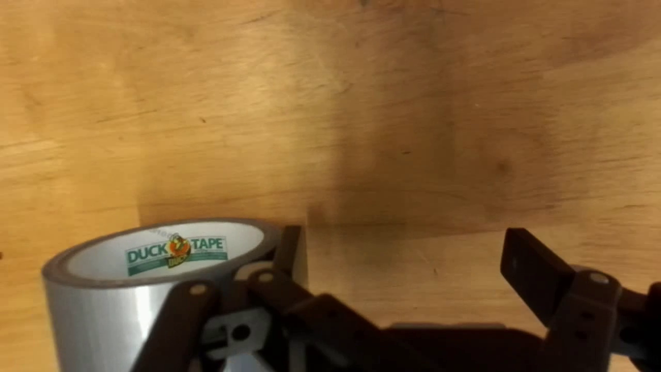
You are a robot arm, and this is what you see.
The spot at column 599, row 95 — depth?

17.8 cm

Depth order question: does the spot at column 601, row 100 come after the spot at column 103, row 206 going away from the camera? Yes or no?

no

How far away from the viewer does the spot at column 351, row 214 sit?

19.9 cm

